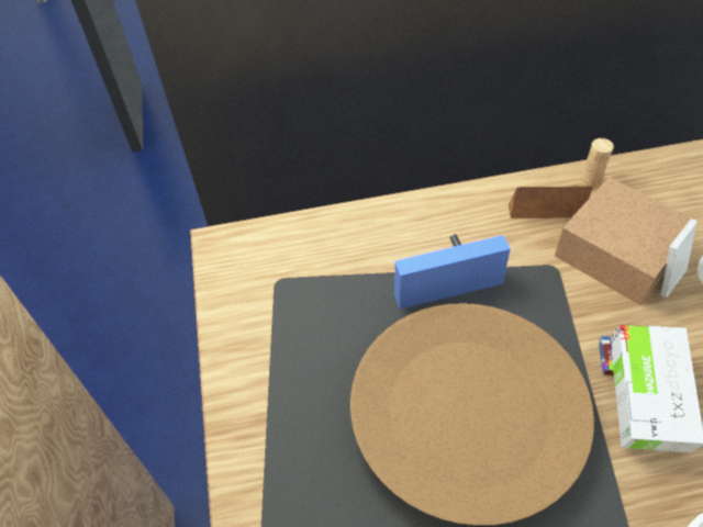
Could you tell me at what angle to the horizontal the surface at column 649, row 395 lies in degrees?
9
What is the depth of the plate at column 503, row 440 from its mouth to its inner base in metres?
0.017
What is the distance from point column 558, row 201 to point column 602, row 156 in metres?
0.076
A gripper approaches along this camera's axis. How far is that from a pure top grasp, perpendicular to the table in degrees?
38
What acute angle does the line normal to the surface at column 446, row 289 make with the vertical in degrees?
90
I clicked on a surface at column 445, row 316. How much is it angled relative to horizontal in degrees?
25
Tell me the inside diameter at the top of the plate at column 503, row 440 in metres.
0.230
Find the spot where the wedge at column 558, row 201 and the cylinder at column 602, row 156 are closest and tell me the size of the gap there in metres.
0.027
